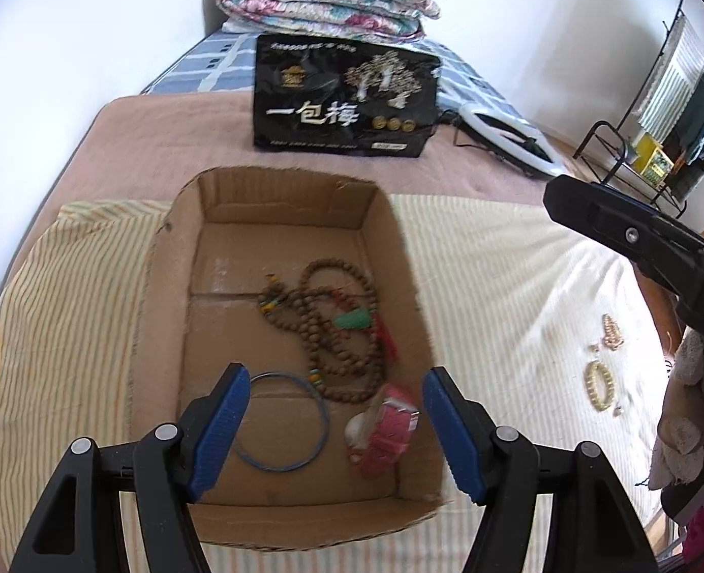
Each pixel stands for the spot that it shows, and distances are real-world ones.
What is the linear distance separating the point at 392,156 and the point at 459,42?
1450 millimetres

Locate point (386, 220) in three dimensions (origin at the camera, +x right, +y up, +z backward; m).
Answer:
(0.029, 0.054, -0.254)

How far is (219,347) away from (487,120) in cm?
68.3

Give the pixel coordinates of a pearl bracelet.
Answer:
(599, 386)

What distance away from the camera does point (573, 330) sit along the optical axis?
1.010 feet

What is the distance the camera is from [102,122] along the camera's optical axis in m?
0.33

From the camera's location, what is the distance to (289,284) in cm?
25.4

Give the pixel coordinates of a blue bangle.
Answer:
[322, 439]

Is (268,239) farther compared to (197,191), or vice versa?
(268,239)

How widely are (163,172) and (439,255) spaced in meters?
0.33

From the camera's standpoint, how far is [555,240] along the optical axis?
1.274 feet

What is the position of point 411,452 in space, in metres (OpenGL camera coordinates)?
(0.041, -0.109, -0.184)

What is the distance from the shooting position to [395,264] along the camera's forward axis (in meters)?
0.24

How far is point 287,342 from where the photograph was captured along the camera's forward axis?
0.756 ft

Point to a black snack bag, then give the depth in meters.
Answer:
[345, 104], 0.339 meters

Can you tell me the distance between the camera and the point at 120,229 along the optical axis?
0.25 meters

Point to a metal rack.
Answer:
[622, 138]

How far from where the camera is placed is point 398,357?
22.2 cm

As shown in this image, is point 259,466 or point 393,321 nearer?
point 259,466

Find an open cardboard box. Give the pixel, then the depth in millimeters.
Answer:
[169,299], 194 millimeters

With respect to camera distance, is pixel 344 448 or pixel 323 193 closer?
pixel 344 448

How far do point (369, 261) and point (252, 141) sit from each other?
9.35 inches

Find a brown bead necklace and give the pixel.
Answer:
[332,325]
